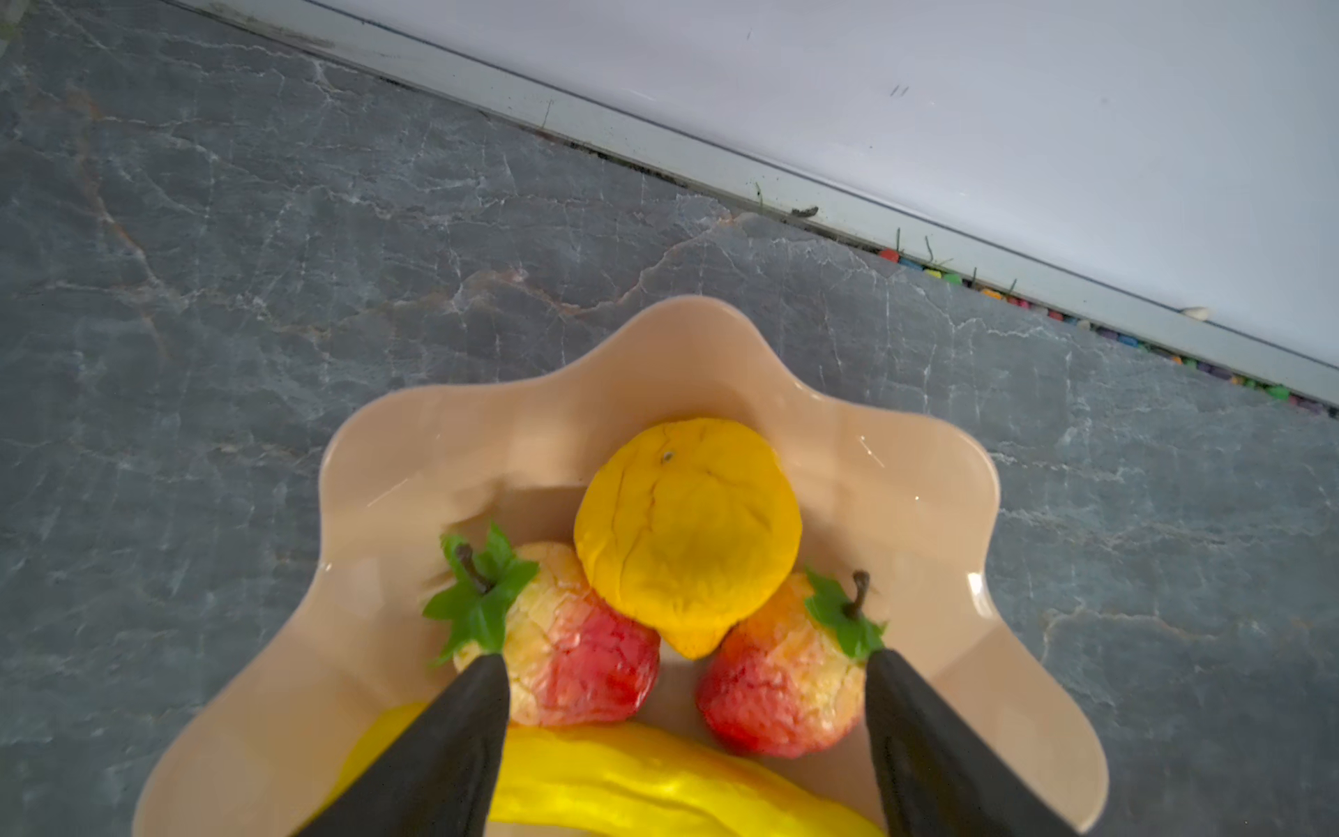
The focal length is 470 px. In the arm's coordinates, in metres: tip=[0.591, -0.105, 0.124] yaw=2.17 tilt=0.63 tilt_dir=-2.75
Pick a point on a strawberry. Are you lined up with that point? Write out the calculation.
Strawberry: at (783, 681)
Where the gripper would land if it went straight down: (653, 633)
Error right in the picture ~ 0.043 m
Error up in the picture ~ -0.020 m
Picture right, in the arm's axes = (cos(yaw), sin(yaw)) = (cos(2.17), sin(2.17)) = (-0.564, 0.826)
Picture up, in the arm's axes = (-sin(yaw), cos(yaw)) = (-0.826, -0.564)
Move = error right * picture right + error up * picture up = 0.043 * (-0.564, 0.826) + (-0.020) * (-0.826, -0.564) = (-0.008, 0.047) m
Goal = tip + move = (0.591, -0.105) + (-0.008, 0.047) = (0.583, -0.058) m
Distance to move = sqrt((-0.008)**2 + 0.047**2) = 0.048 m
Lined up (within 0.02 m)? 0.048 >= 0.02, so no
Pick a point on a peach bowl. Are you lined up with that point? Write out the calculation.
Peach bowl: at (457, 457)
Where the gripper would land if it went straight down: (653, 633)
Error right in the picture ~ -0.058 m
Error up in the picture ~ 0.046 m
Picture right, in the arm's axes = (cos(yaw), sin(yaw)) = (cos(2.17), sin(2.17)) = (-0.564, 0.826)
Picture up, in the arm's axes = (-sin(yaw), cos(yaw)) = (-0.826, -0.564)
Move = error right * picture right + error up * picture up = -0.058 * (-0.564, 0.826) + 0.046 * (-0.826, -0.564) = (-0.005, -0.074) m
Goal = tip + move = (0.591, -0.105) + (-0.005, -0.074) = (0.586, -0.179) m
Distance to move = sqrt((-0.005)**2 + (-0.074)**2) = 0.074 m
Lined up (within 0.02 m)? 0.074 >= 0.02, so no
